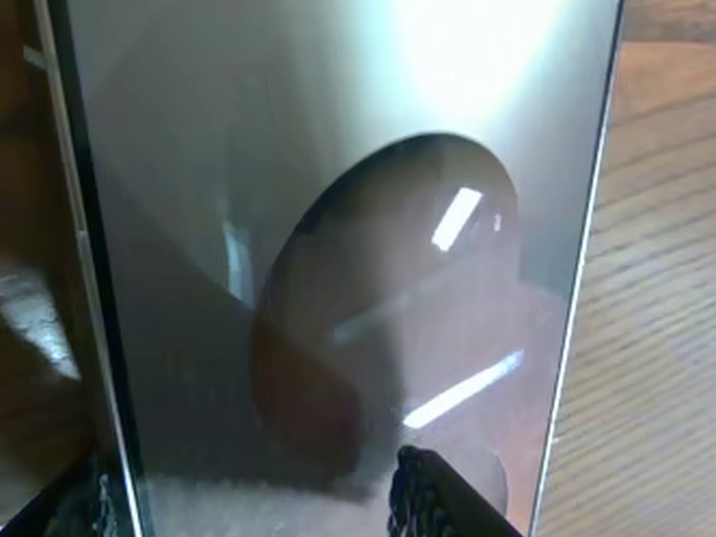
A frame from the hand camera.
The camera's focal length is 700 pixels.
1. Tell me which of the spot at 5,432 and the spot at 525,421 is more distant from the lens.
the spot at 525,421
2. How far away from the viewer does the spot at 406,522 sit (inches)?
about 4 inches
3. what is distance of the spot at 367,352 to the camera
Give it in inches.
about 4 inches
